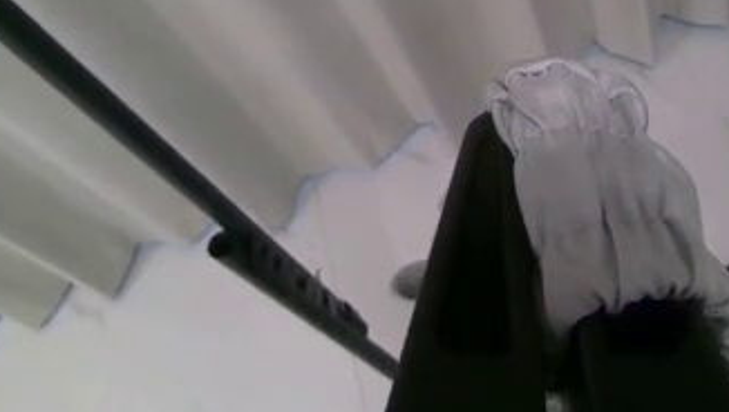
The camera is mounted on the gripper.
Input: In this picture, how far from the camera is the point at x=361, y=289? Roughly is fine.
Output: The camera's distance to the point at x=361, y=289 comes out to 5 ft.
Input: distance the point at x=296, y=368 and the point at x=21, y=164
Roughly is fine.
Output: The point at x=296, y=368 and the point at x=21, y=164 are 2 ft apart.
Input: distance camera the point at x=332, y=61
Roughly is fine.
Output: Seen from the camera, the point at x=332, y=61 lies at a depth of 4 ft.
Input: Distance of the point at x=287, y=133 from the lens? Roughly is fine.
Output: The camera sees the point at x=287, y=133 at a depth of 5 ft.
